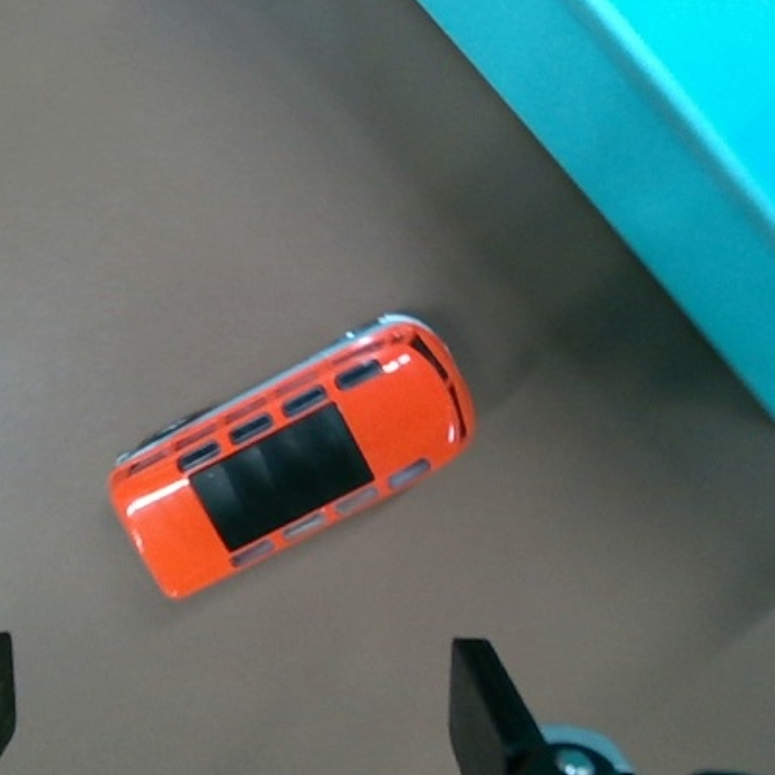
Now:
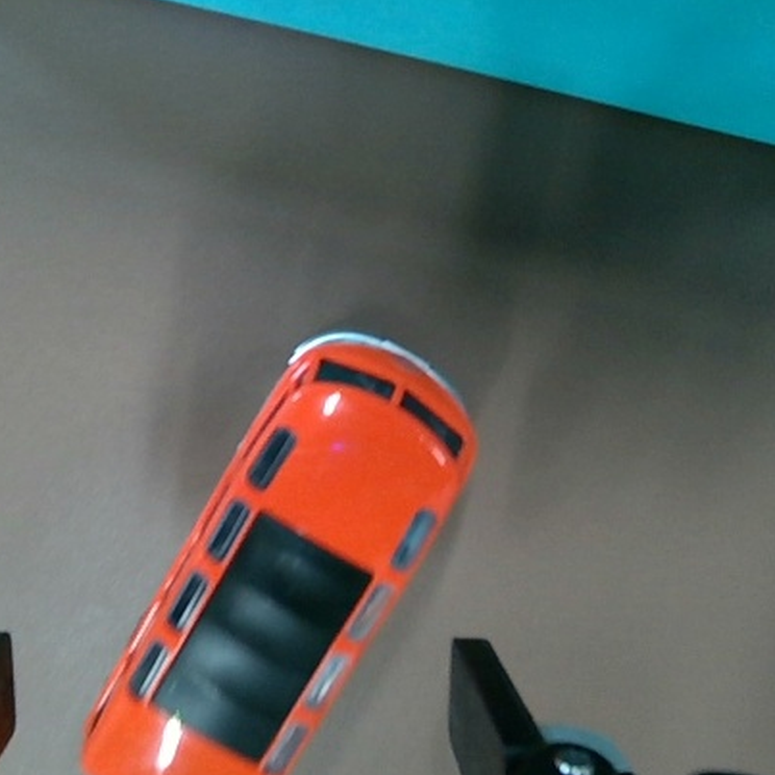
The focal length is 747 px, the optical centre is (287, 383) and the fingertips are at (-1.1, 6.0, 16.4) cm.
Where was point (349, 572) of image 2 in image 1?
[362, 469]
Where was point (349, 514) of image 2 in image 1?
[382, 435]
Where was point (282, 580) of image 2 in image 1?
[322, 450]
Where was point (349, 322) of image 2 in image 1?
[427, 318]
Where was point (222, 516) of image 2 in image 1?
[305, 390]
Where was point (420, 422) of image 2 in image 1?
[453, 406]
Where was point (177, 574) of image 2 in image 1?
[253, 408]
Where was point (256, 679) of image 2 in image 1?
[265, 501]
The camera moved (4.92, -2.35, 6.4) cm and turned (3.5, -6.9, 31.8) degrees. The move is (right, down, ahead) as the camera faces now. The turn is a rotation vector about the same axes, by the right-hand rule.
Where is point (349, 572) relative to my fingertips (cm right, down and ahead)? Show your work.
In image 1: (362, 469)
Lens distortion: small
With the camera's turn undone = (362, 469) rotated by (-3.5, 6.9, -31.8) degrees = (499, 437)
Disparity in x = 499 - 349 = 150 px
Pixels from centre = 499 - 287 = 212 px
Depth = (focal length * move right - pixels from centre * move ahead) / disparity = (747 * 4.92 - 212 * 6.4) / 150 = (3675.24 - 1356.8) / 150 = 2318.44 / 150 = 15.5 cm
Right of the camera = (x - centre x) * depth / focal length = (349 - 287) * 15.5 / 747 = 1.3 cm
Down from the camera = (y - centre y) * depth / focal length = (572 - 383) * 15.5 / 747 = 3.9 cm
From the fingertips = (right, down, depth) - fingertips = (1.3, 3.9, 15.5) - (-1.1, 6.0, 16.4) = (2.4, -2.1, -0.9) cm
If I closed now, would that point be between the fingertips? no
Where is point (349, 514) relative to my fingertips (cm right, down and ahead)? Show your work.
In image 1: (382, 435)
Lens distortion: small
With the camera's turn undone = (382, 435) rotated by (-3.5, 6.9, -31.8) degrees = (497, 396)
Disparity in x = 497 - 349 = 148 px
Pixels from centre = 497 - 287 = 210 px
Depth = (focal length * move right - pixels from centre * move ahead) / disparity = (747 * 4.92 - 210 * 6.4) / 148 = (3675.24 - 1344) / 148 = 2331.24 / 148 = 15.8 cm
Right of the camera = (x - centre x) * depth / focal length = (349 - 287) * 15.8 / 747 = 1.3 cm
Down from the camera = (y - centre y) * depth / focal length = (514 - 383) * 15.8 / 747 = 2.8 cm
From the fingertips = (right, down, depth) - fingertips = (1.3, 2.8, 15.8) - (-1.1, 6.0, 16.4) = (2.4, -3.2, -0.6) cm
If I closed now, would that point be between the fingertips? no
